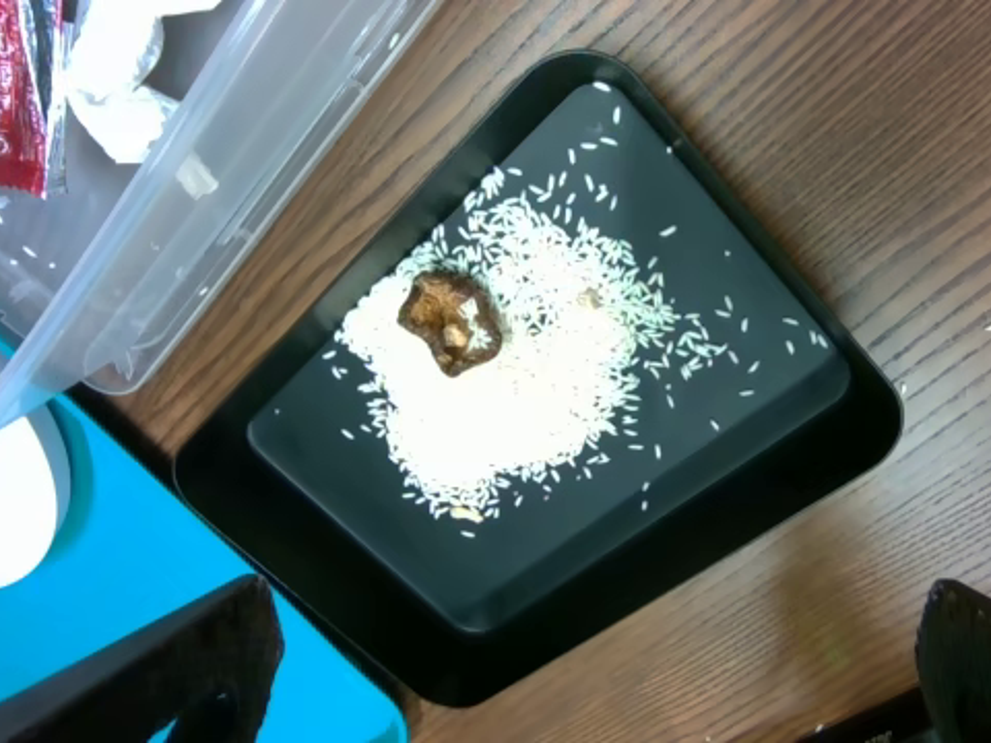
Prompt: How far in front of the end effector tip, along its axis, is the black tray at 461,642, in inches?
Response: ~7.7 inches

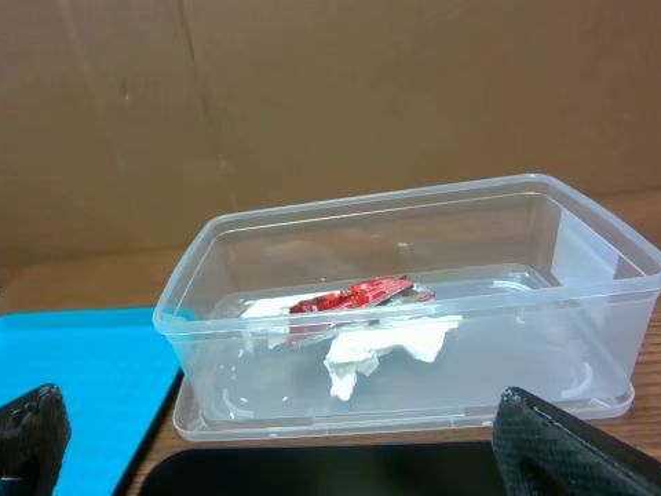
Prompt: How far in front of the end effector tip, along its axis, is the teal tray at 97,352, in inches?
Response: ~11.6 inches

